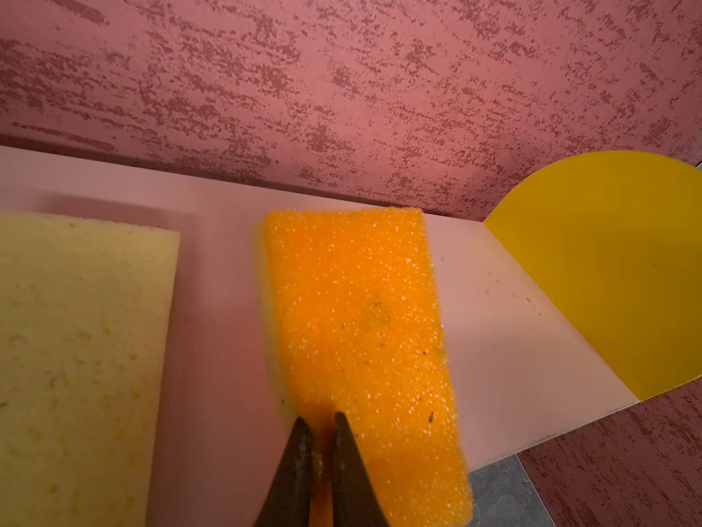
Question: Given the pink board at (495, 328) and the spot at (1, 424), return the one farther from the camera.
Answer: The pink board at (495, 328), I'd say.

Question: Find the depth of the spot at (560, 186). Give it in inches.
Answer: Its depth is about 12.1 inches.

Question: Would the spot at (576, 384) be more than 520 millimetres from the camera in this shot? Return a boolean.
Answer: False

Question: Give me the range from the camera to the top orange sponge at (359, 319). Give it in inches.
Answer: Roughly 4.1 inches from the viewpoint.

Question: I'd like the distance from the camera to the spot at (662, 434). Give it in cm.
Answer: About 57.0 centimetres.

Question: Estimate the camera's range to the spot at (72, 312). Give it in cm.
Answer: The depth is 9.3 centimetres.

